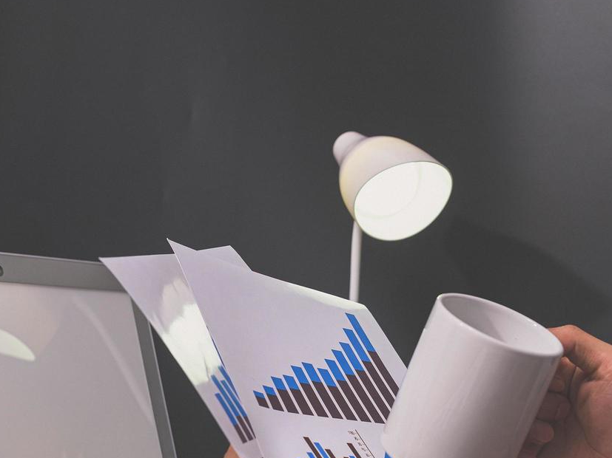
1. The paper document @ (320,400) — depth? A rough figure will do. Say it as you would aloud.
seventy-eight centimetres
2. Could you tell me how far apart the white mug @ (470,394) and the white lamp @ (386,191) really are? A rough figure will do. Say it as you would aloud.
forty-two centimetres
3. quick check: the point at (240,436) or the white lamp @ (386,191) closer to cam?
the point at (240,436)
